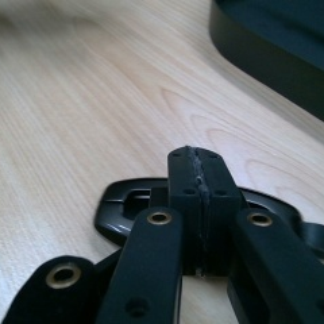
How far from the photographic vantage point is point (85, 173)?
0.155 metres

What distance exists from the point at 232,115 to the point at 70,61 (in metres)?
0.126

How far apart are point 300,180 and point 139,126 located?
0.092m

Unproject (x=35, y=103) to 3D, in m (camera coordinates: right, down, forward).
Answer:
(-0.082, -0.038, 0.191)

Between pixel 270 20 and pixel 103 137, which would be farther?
pixel 270 20

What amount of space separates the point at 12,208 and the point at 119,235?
7.1 cm

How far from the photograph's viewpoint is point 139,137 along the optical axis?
16.9 centimetres

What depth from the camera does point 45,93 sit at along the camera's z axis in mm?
196

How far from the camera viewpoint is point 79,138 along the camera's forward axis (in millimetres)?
170

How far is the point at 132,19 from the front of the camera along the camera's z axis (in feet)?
0.813

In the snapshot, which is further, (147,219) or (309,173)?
(309,173)

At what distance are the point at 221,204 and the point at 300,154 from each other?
99mm

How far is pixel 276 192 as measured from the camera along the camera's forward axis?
0.469 ft

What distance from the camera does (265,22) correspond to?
23.2 cm

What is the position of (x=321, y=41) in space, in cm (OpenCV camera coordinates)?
(11.8, -8.9, 21.3)

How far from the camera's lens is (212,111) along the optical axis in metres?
0.179

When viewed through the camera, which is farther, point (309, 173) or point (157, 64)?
point (157, 64)
